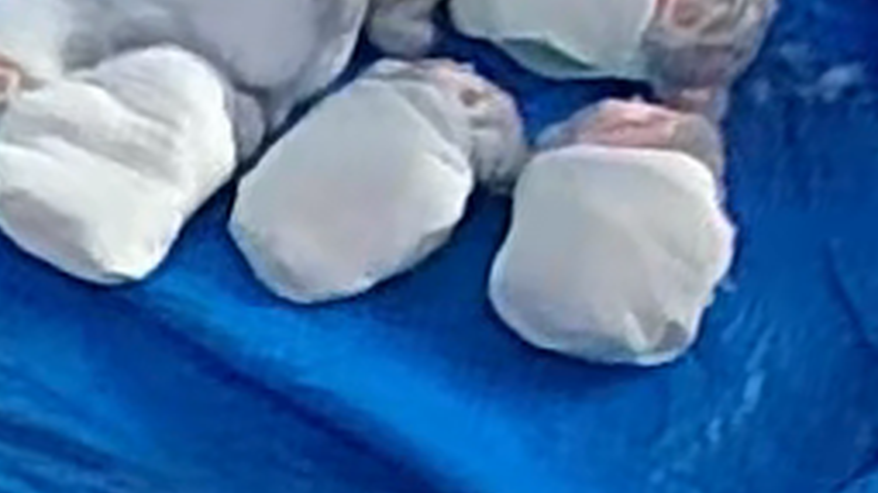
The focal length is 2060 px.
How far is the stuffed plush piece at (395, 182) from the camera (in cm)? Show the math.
Opposite edges: (259, 282), (490, 80)
Actual span ≈ 17.6 cm
Span in the image = √((490 - 259)² + (282 - 80)²) = 307 px
Depth = focal length · actual span / span in the image = 2060 · 17.6 / 307 = 118.1 cm
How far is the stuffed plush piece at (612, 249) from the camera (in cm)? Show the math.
Opposite edges: (613, 99), (613, 366)
Actual span ≈ 14.8 cm
Span in the image = 366 - 99 = 267 px
Depth = focal length · actual span / span in the image = 2060 · 14.8 / 267 = 114.2 cm
